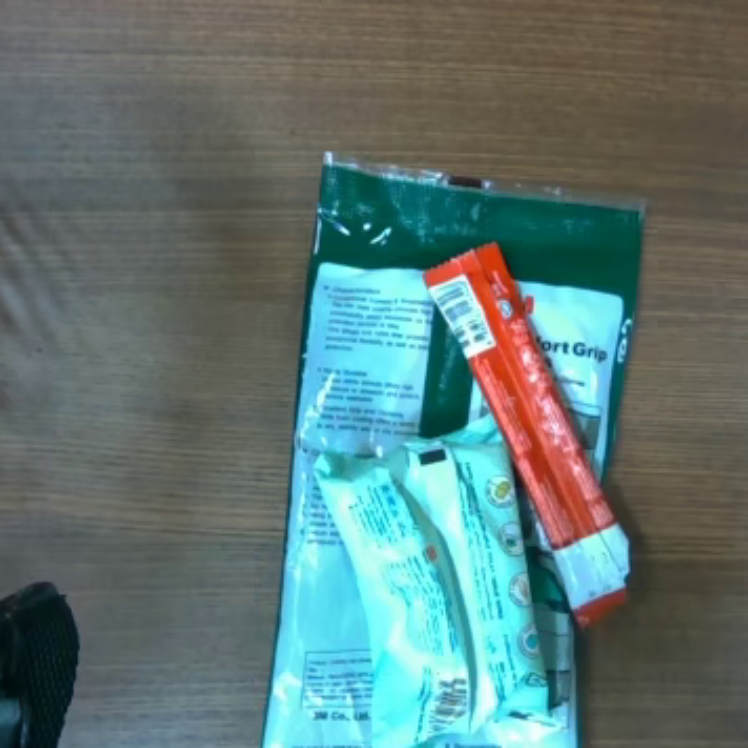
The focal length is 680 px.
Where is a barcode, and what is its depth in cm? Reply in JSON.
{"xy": [452, 295], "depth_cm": 27.4}
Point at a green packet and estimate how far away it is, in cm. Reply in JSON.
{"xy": [387, 389], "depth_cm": 28.1}
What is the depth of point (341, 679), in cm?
27.0
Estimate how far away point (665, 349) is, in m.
0.30
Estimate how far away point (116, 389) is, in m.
0.29
